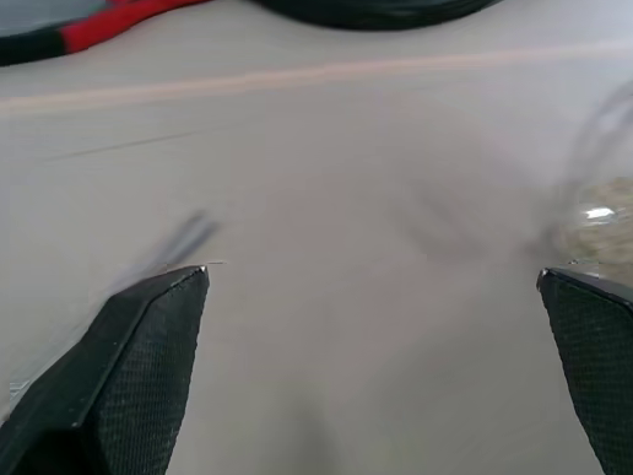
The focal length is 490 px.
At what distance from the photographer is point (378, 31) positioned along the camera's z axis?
14.75 inches

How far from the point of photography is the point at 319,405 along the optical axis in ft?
0.49

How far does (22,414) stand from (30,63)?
12.10 inches

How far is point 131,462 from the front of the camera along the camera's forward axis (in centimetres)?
6.5

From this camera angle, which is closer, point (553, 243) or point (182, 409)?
point (182, 409)

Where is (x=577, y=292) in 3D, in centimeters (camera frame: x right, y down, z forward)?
(4.8, 1.0, 8.8)

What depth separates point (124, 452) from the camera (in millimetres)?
63

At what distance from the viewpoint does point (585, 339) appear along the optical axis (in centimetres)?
8.4

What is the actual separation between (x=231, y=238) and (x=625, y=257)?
0.572 ft

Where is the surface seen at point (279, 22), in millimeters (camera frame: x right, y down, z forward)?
(-28, -163, 370)

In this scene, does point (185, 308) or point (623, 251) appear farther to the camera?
point (623, 251)

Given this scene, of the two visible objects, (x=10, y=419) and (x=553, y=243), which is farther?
(x=553, y=243)

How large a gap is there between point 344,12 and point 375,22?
2.7 cm

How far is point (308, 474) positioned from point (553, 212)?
17.3cm

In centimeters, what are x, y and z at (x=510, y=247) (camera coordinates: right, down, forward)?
(8.6, 0.4, 21.4)

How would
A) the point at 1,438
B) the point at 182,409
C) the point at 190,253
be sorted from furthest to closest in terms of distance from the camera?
the point at 190,253, the point at 182,409, the point at 1,438

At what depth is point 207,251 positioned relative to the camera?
19.8cm

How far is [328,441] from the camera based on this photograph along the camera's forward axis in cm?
14.1

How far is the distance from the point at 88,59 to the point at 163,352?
291mm

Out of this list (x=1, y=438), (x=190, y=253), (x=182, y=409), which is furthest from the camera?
(x=190, y=253)

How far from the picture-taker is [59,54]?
31.1 cm

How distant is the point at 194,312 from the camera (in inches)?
3.77

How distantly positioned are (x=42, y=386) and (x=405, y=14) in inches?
15.86
